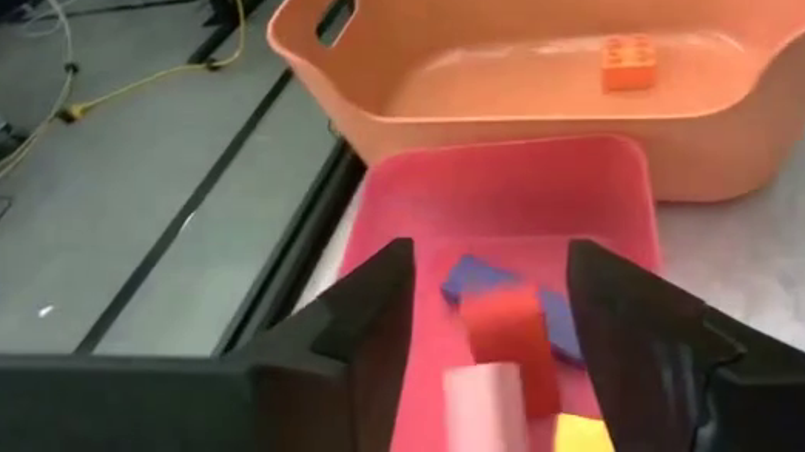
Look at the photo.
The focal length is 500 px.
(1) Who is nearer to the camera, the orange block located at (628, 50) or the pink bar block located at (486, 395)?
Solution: pink bar block
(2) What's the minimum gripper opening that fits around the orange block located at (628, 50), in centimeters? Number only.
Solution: 3.3
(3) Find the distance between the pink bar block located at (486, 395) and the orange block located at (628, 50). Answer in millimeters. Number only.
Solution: 250
